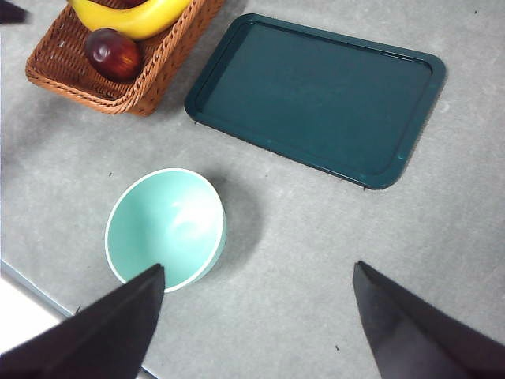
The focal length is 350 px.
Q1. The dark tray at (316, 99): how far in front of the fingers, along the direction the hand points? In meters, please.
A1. 0.307

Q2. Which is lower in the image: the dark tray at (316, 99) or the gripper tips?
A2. the gripper tips

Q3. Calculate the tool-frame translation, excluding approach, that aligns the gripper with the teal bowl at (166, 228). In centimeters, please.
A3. 10.1 to the left, 10.9 down

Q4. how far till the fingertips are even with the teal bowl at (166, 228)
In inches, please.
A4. 9.5

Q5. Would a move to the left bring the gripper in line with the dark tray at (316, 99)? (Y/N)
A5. N

